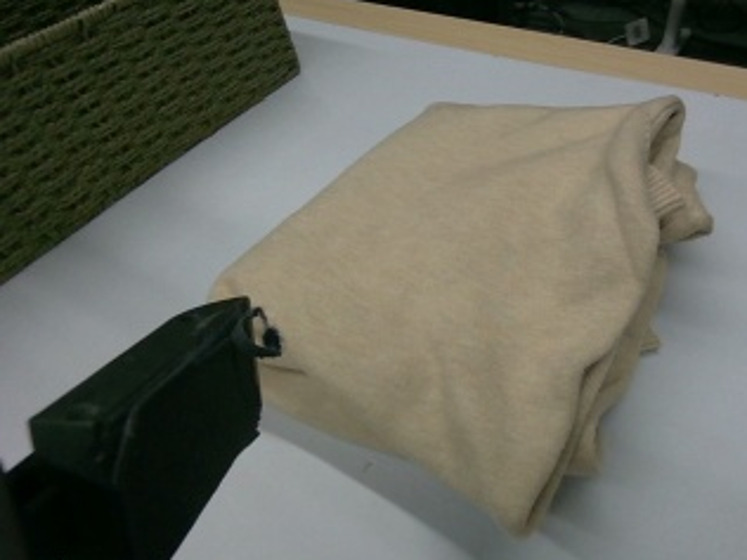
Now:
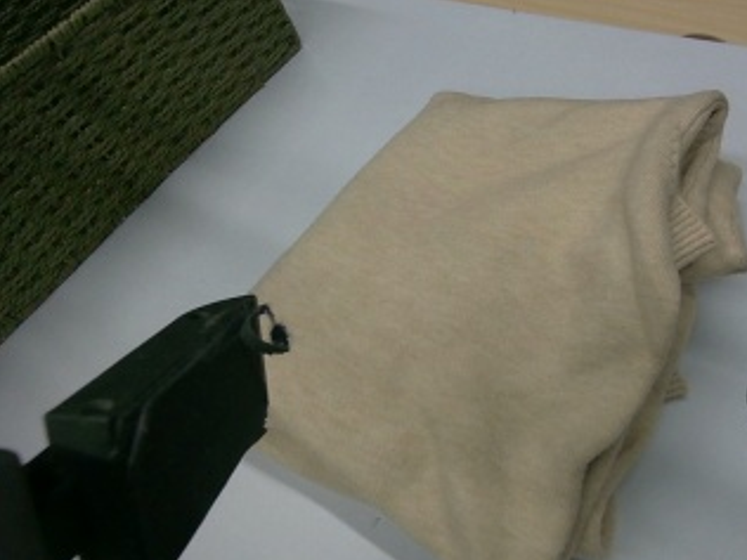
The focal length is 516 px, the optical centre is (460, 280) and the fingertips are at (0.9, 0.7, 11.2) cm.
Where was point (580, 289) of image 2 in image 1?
[569, 236]
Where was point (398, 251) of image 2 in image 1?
[402, 211]
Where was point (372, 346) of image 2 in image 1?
[379, 283]
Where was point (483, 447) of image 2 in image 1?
[485, 366]
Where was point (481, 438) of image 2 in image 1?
[483, 358]
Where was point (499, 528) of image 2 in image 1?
[502, 433]
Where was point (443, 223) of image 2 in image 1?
[443, 191]
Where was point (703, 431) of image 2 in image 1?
[676, 381]
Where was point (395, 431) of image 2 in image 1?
[401, 354]
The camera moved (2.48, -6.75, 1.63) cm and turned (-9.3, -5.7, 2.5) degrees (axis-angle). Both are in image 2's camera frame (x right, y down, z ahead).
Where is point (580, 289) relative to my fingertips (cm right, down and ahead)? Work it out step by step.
Same point in image 1: (569, 236)
Lens distortion: small
With the camera's turn undone = (569, 236) rotated by (9.3, 5.7, -2.5) degrees = (624, 141)
Shift in y = 141 − 289 = -148 px
Pixels from centre = 141 − 280 = -139 px
Depth = (focal length × move down − pixels from centre × move ahead) / shift = (516 × (-6.75) − (-139) × 1.63) / (-148) = (-3483 − (-226.57)) / (-148) = -3256.43 / (-148) = 22.0 cm
Right of the camera = (x − centre x) × depth / focal length = (580 − 460) × 22.0 / 516 = 5.1 cm
Down from the camera = (y − centre y) × depth / focal length = (289 − 280) × 22.0 / 516 = 0.4 cm
Offset = (right, down, depth) − fingertips = (5.1, 0.4, 22.0) − (0.9, 0.7, 11.2) = (4.2, -0.3, 10.8) cm
Between the fingers? no
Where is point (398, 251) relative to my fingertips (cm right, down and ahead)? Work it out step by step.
Same point in image 1: (402, 211)
Lens distortion: small
With the camera's turn undone = (402, 211) rotated by (9.3, 5.7, -2.5) degrees = (448, 125)
Shift in y = 125 − 251 = -126 px
Pixels from centre = 125 − 280 = -155 px
Depth = (focal length × move down − pixels from centre × move ahead) / shift = (516 × (-6.75) − (-155) × 1.63) / (-126) = (-3483 − (-252.65)) / (-126) = -3230.35 / (-126) = 25.6 cm
Right of the camera = (x − centre x) × depth / focal length = (398 − 460) × 25.6 / 516 = -3.1 cm
Down from the camera = (y − centre y) × depth / focal length = (251 − 280) × 25.6 / 516 = -1.4 cm
Offset = (right, down, depth) − fingertips = (-3.1, -1.4, 25.6) − (0.9, 0.7, 11.2) = (-4.0, -2.1, 14.4) cm
Between the fingers? no
